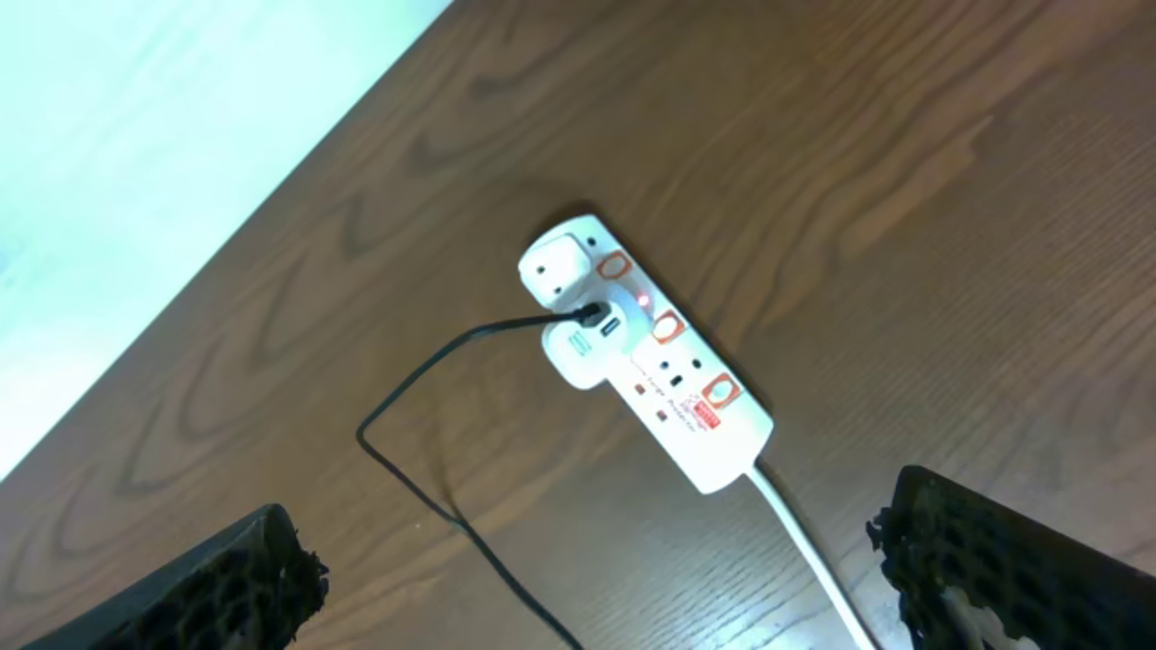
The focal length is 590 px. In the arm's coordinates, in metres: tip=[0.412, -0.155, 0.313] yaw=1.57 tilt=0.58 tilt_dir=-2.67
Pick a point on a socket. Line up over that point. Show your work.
Socket: pixel (651, 378)
Going straight down, the gripper lands at: (705, 412)
Error right in the picture ≈ -0.035 m
Error up in the picture ≈ 0.022 m
Picture right, in the arm's axes = (cos(yaw), sin(yaw)) = (cos(1.57), sin(1.57)) = (0.001, 1.000)
Picture up, in the arm's axes = (-sin(yaw), cos(yaw)) = (-1.000, 0.001)
Move = error right × picture right + error up × picture up = -0.035 × (0.001, 1.000) + 0.022 × (-1.000, 0.001) = (-0.022, -0.035) m
New position = tip + move = (0.412, -0.155) + (-0.022, -0.035) = (0.390, -0.190) m
Length of the move = √((-0.022)² + (-0.035)²) = 0.041 m
Lined up before the move (within 0.02 m)? 0.041 ≥ 0.02, so no
